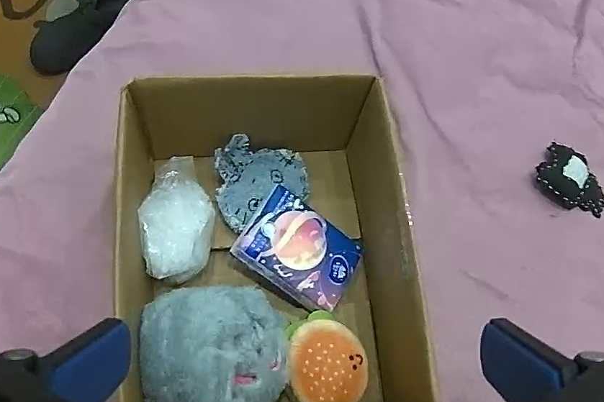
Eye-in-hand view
The gripper is over the blue packet seen at (x=286, y=243) and must go to the black plush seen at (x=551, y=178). Which way across the image should it move, left or right?
right
If you stood facing the lens, would the blue packet seen at (x=286, y=243) be on your right compared to the black plush?
yes
